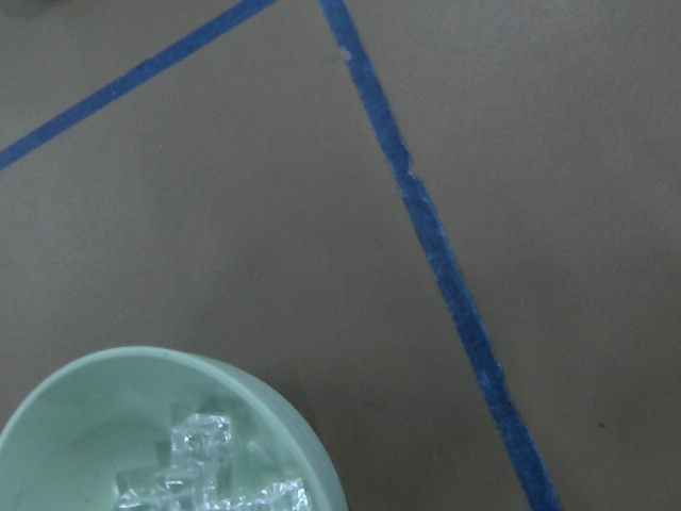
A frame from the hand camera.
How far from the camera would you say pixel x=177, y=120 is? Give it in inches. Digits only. 8.9
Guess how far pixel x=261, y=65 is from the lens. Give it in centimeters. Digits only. 21.6
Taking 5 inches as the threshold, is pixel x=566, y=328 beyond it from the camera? yes
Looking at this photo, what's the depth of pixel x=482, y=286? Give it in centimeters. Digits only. 17.9
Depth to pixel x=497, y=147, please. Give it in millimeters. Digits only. 182
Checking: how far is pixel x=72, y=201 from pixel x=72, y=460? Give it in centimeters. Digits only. 12.1
